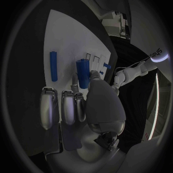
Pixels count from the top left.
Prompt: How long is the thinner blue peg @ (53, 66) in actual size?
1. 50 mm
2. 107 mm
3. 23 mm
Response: 1.

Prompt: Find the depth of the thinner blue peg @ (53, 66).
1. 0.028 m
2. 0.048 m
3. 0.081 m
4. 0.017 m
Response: 3.

